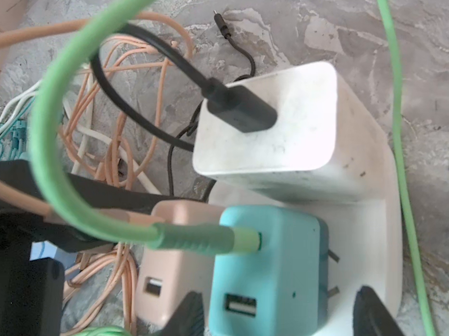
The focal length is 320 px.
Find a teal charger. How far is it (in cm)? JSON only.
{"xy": [268, 303], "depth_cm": 9.6}
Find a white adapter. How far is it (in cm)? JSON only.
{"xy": [316, 164], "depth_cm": 8.7}
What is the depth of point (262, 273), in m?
0.100
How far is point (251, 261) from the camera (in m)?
0.103
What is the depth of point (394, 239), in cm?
12.9
